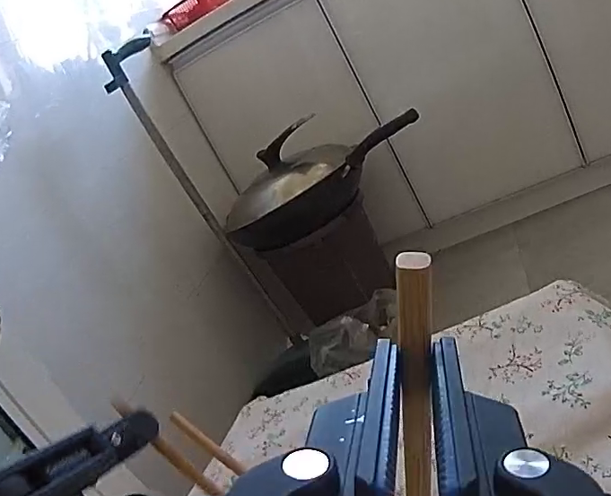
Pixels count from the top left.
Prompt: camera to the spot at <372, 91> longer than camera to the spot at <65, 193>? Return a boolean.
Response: True

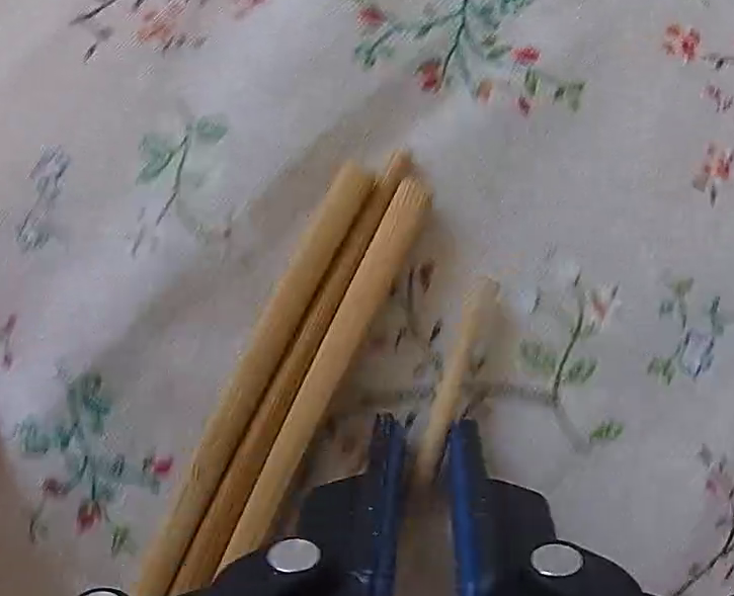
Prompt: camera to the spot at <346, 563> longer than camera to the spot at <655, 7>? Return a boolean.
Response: False

